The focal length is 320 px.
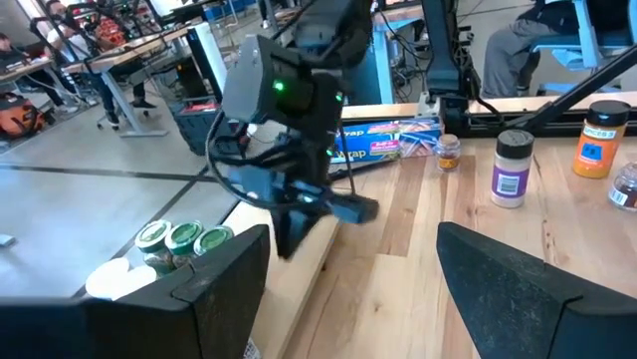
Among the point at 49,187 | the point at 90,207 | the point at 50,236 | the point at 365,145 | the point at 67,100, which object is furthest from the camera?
the point at 67,100

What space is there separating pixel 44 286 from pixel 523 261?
246.5cm

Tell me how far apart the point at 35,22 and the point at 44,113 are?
1311 mm

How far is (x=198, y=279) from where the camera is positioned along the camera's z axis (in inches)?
2.63

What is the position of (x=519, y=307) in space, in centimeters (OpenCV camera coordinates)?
(4.2, 2.7, 6.8)

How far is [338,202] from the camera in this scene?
0.317 meters

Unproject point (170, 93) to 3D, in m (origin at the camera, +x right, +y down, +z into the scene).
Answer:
(-1.651, -0.973, 3.527)

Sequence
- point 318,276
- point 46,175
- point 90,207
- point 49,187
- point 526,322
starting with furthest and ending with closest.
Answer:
point 46,175
point 49,187
point 90,207
point 318,276
point 526,322

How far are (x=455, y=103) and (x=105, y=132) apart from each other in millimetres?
4366

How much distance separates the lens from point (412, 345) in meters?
0.360

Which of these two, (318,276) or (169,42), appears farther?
(169,42)

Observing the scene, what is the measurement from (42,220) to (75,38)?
1.780m

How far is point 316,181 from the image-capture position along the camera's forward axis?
0.336m

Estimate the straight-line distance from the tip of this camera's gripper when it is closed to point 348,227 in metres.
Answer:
0.428

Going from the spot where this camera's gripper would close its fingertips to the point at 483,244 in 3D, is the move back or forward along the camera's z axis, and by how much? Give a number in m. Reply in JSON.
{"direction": "back", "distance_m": 0.025}

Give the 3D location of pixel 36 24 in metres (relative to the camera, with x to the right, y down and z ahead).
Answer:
(-3.092, -1.708, 3.472)

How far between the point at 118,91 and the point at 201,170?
165.7 cm

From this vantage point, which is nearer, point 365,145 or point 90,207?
point 365,145

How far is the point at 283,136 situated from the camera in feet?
1.125

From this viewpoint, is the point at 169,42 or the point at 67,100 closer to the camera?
the point at 169,42

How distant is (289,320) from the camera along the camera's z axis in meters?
0.370

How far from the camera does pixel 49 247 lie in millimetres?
2139

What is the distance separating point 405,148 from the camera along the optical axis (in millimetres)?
640

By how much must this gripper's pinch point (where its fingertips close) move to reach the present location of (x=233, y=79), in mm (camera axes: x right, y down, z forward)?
(-90, -113, 184)

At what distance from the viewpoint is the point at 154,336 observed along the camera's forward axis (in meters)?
0.047

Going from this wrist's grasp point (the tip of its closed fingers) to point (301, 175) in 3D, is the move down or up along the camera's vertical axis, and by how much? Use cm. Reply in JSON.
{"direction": "up", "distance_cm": 2.6}

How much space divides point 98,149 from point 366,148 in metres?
3.763
